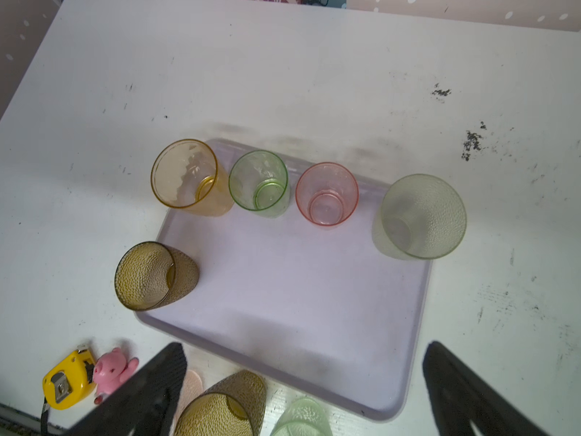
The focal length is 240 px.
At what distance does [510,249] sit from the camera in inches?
12.32

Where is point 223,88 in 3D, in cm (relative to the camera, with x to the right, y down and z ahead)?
(-11.7, -21.2, 43.4)

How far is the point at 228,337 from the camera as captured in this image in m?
0.340

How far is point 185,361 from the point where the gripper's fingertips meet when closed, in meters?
0.047

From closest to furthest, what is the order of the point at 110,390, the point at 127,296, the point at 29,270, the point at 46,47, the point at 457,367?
the point at 457,367
the point at 127,296
the point at 110,390
the point at 29,270
the point at 46,47

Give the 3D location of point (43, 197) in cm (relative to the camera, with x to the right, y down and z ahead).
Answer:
(-41.2, -3.2, 43.5)

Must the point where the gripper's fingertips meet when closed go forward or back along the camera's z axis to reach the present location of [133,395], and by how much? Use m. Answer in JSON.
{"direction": "back", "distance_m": 0.024}

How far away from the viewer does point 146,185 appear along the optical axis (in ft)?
1.356

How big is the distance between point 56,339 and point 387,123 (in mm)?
577

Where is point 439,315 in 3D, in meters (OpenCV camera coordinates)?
(0.194, 0.118, 0.309)

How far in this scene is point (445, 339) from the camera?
0.993 feet

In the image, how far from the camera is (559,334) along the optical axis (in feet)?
0.934

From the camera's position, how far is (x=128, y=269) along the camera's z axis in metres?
0.307

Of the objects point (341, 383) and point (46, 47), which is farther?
point (46, 47)

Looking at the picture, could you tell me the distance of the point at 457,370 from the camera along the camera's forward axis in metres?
0.074

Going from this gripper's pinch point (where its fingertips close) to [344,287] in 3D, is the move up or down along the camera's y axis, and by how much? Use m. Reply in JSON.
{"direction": "down", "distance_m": 0.039}

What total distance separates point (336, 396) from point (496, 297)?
23.7 centimetres

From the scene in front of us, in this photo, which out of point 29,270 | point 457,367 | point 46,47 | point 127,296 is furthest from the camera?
point 46,47

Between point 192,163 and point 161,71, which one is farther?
point 161,71

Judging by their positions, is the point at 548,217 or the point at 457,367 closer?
the point at 457,367

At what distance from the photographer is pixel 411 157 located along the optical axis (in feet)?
1.179

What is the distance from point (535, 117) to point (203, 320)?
0.561m

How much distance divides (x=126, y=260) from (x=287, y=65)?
1.219 ft

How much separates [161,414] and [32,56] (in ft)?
2.661

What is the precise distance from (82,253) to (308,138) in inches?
15.40

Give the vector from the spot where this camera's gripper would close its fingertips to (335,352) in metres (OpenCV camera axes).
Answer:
(0.054, 0.113, 0.221)

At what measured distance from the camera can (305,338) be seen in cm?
32.5
